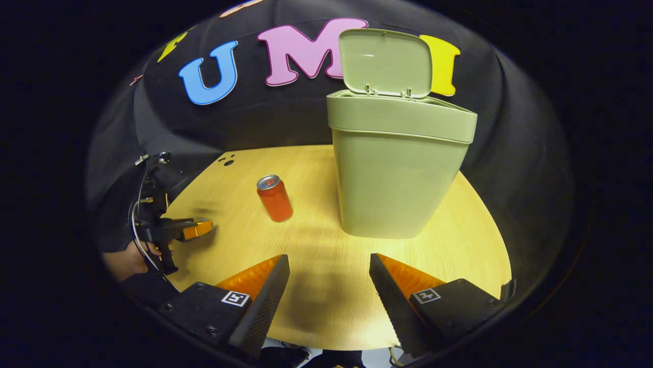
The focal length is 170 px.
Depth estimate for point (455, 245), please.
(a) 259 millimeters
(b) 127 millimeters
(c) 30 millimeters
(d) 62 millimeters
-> a
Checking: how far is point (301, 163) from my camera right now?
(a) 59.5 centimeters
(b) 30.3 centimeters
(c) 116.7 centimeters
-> a
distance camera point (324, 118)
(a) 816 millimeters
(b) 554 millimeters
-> b
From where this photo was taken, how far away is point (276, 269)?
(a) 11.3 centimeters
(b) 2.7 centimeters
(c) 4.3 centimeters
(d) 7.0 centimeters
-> a
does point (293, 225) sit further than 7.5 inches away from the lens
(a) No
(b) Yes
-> b
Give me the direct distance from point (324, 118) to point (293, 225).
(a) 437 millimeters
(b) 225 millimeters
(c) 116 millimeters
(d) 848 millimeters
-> a
